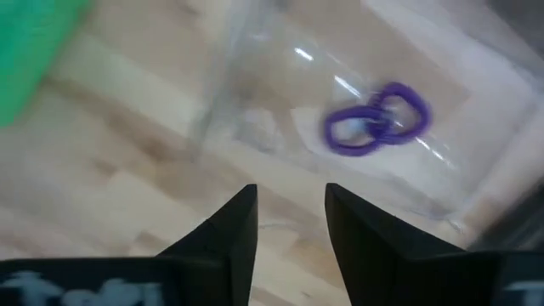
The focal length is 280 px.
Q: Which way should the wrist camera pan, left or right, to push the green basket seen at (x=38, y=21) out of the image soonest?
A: Right.
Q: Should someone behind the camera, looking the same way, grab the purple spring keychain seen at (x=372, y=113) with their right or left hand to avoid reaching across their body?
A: Right.
